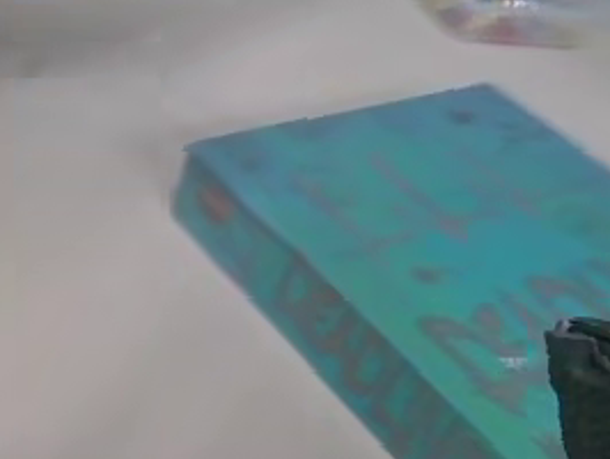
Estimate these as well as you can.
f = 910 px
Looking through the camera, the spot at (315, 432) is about 26.4 centimeters away.
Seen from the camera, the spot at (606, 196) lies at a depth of 38.2 centimeters.
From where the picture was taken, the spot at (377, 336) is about 26.7 centimeters away.
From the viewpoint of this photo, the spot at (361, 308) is 27.2 centimeters away.
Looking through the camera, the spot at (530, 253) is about 32.8 centimeters away.
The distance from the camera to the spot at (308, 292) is 28.5 centimeters.
